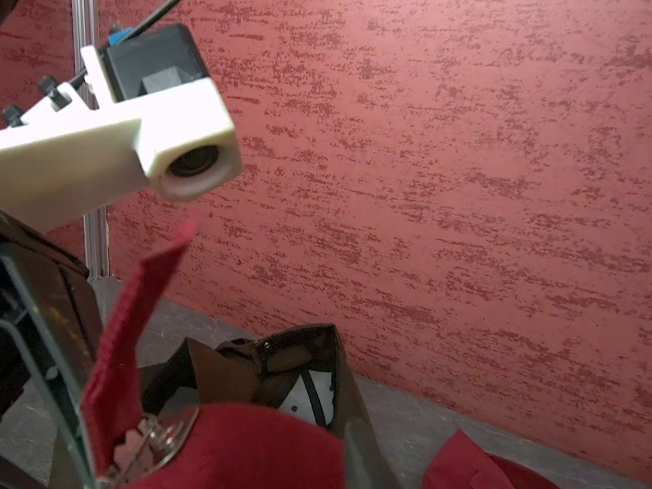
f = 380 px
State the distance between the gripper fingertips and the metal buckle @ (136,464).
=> 0.035 m
